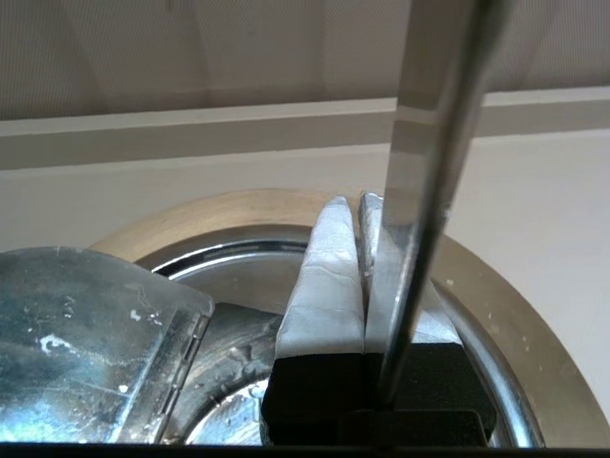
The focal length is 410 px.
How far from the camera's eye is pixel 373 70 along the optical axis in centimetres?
28.1

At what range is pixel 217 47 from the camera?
0.259 m

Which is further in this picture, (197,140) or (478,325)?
(197,140)

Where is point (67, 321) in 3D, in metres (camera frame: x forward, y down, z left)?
(0.155, 0.034, 0.088)

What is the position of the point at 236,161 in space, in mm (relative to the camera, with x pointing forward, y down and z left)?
(291, -47, 48)

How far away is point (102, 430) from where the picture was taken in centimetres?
14.0

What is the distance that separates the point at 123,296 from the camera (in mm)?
169

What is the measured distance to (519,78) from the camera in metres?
0.294

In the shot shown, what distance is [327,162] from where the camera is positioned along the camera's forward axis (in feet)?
0.948

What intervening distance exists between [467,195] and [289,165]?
12.1 cm

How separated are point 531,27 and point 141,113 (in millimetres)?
264

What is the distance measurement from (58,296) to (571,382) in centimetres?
22.7

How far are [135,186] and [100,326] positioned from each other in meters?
0.141

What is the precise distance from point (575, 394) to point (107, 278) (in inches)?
8.45

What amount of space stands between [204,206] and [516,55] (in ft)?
0.768

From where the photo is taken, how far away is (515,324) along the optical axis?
0.677 ft

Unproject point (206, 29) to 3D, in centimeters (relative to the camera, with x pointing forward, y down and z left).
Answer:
(25.0, -11.9, 5.9)

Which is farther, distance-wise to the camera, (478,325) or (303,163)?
(303,163)

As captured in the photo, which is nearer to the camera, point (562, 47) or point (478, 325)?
point (478, 325)

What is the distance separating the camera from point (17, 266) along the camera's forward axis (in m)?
0.158

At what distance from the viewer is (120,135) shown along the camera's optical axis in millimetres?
277
